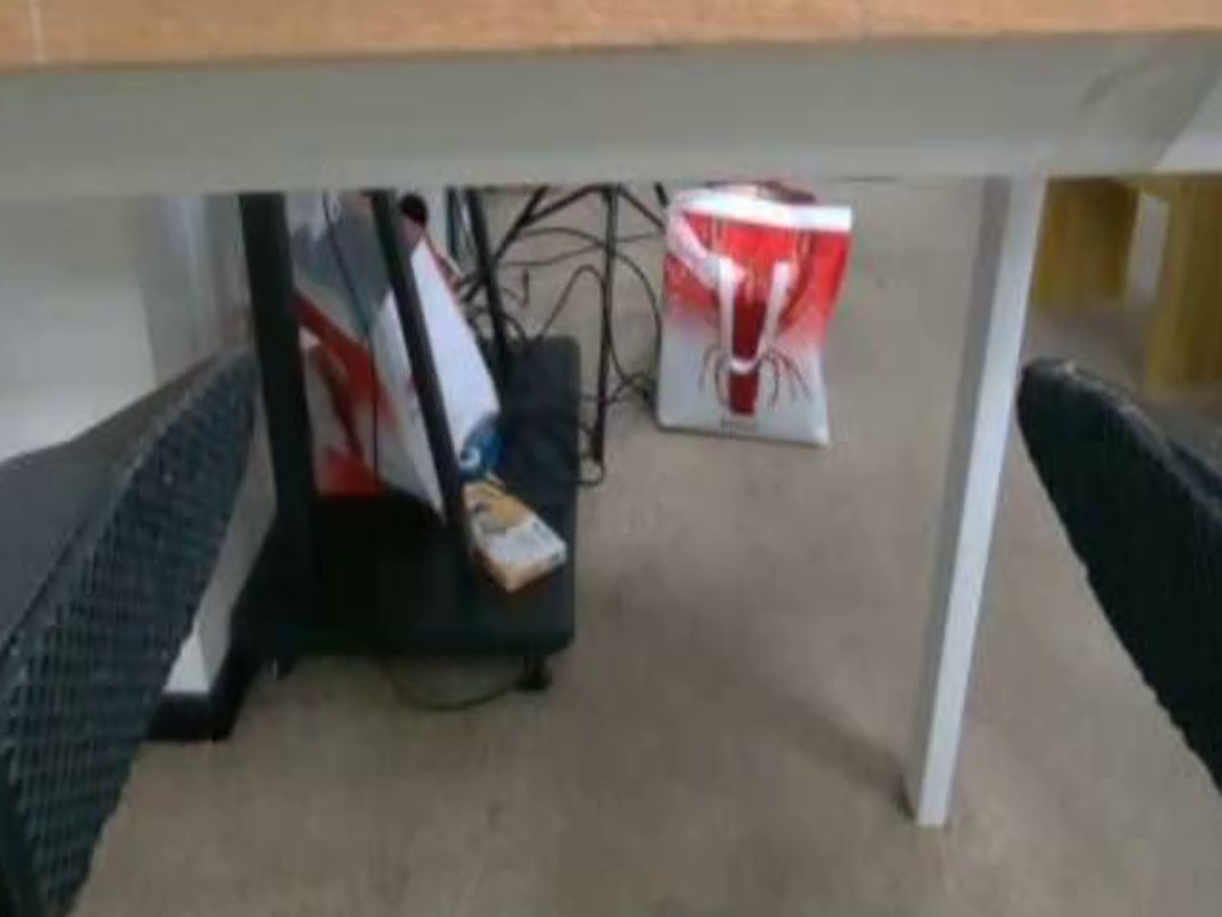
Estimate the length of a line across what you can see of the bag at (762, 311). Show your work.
True size ≈ 26.7 cm
Endpoints: (663, 301), (828, 319)
Apparent size = √((828 - 663)² + (319 - 301)²) = 166 px
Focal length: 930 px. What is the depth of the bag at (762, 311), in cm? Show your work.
Depth = focal length · true size / apparent size = 930 · 26.7 / 166 = 149.6 cm
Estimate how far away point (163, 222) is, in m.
0.962
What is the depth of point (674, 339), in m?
1.567
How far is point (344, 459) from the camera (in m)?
1.295
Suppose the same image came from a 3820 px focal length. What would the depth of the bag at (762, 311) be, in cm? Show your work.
Depth = focal length · true size / apparent size = 3820 · 26.7 / 166 = 614.4 cm
